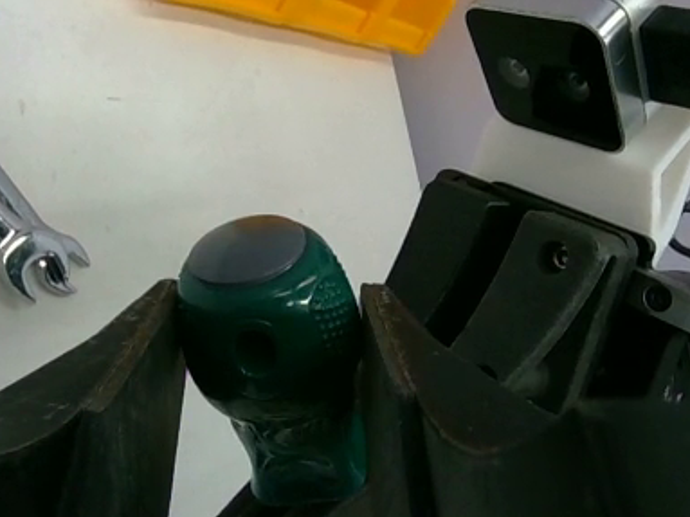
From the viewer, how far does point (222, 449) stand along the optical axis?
0.427 metres

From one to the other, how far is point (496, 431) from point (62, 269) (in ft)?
0.998

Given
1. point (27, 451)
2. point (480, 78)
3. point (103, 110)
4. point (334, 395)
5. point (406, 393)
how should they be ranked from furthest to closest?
point (480, 78), point (103, 110), point (334, 395), point (406, 393), point (27, 451)

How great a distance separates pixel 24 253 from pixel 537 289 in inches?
9.73

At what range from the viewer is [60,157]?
0.352m

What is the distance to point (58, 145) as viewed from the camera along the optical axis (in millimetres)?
352

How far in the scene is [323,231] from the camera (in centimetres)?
56.3

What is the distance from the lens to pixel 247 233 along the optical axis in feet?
0.428

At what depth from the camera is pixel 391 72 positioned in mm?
728

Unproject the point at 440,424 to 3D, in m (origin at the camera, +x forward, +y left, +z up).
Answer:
(0.076, -0.010, -0.017)

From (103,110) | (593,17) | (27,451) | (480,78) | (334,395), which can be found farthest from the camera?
(480,78)

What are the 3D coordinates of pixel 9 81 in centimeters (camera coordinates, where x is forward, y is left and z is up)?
(33.1, 16.5, 8.7)

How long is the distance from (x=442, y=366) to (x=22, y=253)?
27.3 centimetres

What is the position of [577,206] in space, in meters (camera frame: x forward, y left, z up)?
(0.183, -0.059, 0.014)

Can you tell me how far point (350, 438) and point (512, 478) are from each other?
0.098 metres

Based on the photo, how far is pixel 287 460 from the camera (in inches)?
5.49

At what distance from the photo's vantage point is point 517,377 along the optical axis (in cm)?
15.9

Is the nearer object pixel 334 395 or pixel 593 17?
pixel 334 395

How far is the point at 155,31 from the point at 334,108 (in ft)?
0.698

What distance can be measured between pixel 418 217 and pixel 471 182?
0.054 ft

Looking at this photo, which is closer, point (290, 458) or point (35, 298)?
point (290, 458)

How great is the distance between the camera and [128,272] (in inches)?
15.03

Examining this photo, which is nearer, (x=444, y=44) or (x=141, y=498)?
(x=141, y=498)
